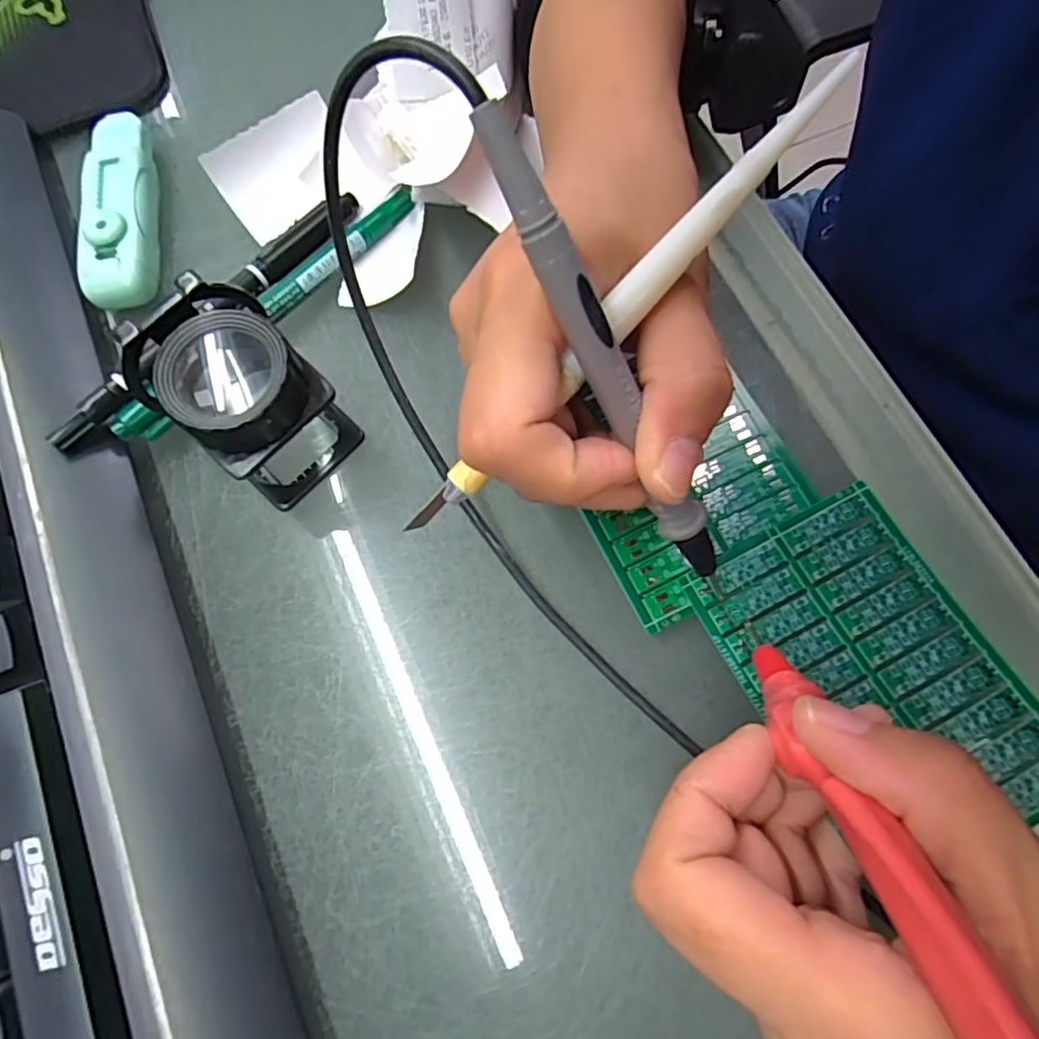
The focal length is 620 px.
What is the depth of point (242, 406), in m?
0.177
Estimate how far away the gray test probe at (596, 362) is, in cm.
14.5
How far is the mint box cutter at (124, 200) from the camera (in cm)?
24.6
